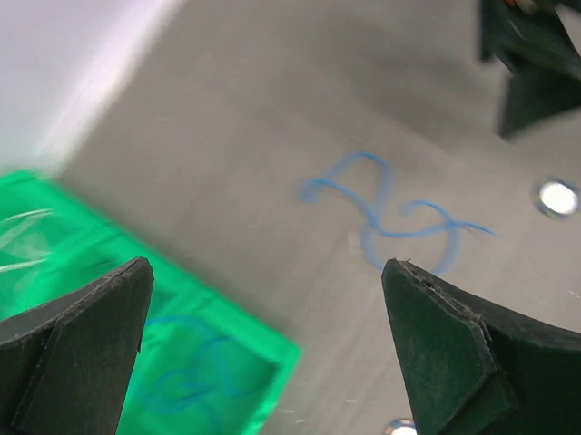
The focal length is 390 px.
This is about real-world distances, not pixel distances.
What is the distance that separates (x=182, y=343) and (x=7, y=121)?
11.54 inches

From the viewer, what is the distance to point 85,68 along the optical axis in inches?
17.30

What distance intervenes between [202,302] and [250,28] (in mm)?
304

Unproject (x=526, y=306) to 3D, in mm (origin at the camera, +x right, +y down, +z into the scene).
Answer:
(230, 87, 387)

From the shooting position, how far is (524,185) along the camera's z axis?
0.396 meters

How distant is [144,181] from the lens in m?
0.437

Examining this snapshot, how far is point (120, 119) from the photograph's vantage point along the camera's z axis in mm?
446

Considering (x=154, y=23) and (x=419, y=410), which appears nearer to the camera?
(x=419, y=410)

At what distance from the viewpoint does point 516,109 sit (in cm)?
27.9

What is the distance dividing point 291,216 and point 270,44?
7.59 inches

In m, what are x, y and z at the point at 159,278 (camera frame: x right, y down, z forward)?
(-0.130, 0.060, 0.383)

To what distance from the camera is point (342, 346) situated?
0.401 m

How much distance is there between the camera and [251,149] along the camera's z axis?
0.427 m

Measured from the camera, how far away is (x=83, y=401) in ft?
0.300

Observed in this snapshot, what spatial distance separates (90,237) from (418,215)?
0.332 meters

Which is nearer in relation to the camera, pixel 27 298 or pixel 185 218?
pixel 27 298

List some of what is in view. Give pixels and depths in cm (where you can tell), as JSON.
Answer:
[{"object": "bin", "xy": [97, 258], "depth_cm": 40.9}, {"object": "blue wire", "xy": [186, 381]}]

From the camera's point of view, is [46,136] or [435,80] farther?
[46,136]
